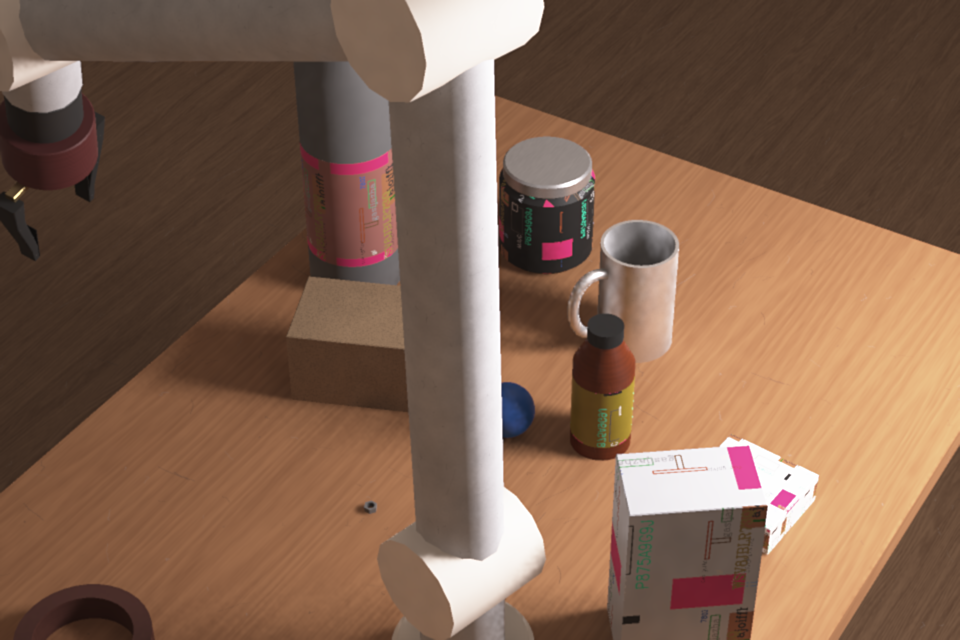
Please tell me the depth of the box at (686,544) as seen from the camera.
(A) 1.33 meters (B) 0.63 meters
(A) 1.33 meters
Please report the distance between the lens and the jar at (546,205).
(A) 3.11 meters (B) 1.72 meters
(B) 1.72 meters
Which is the more distant of the bottle at (602,391) and the spot at pixel (71,348)?
(A) the bottle at (602,391) (B) the spot at pixel (71,348)
(B) the spot at pixel (71,348)
